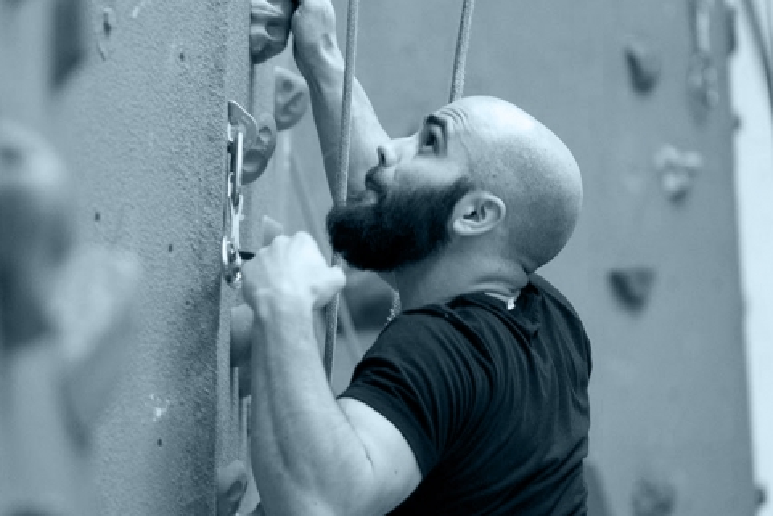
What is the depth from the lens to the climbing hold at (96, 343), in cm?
104.2
